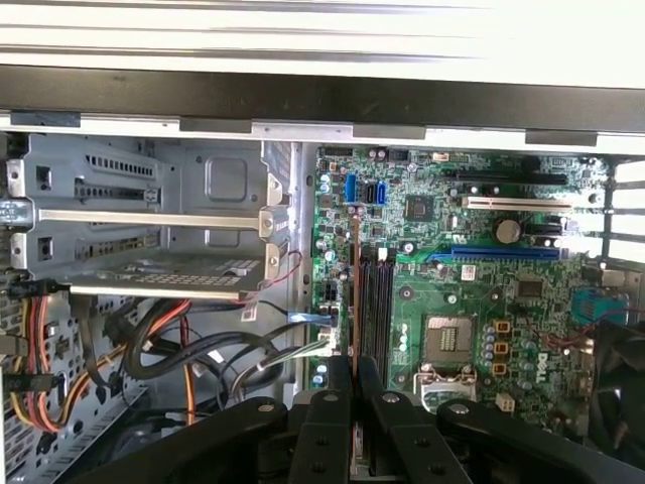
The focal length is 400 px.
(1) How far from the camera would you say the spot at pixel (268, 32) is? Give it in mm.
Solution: 328 mm
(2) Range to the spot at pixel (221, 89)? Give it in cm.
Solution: 16.7 cm
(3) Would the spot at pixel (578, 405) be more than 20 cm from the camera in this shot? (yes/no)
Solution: Yes
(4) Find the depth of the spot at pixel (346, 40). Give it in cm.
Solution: 32.7 cm
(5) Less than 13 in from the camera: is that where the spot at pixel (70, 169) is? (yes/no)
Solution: Yes
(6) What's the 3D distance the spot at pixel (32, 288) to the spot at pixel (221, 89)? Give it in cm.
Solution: 13.8 cm
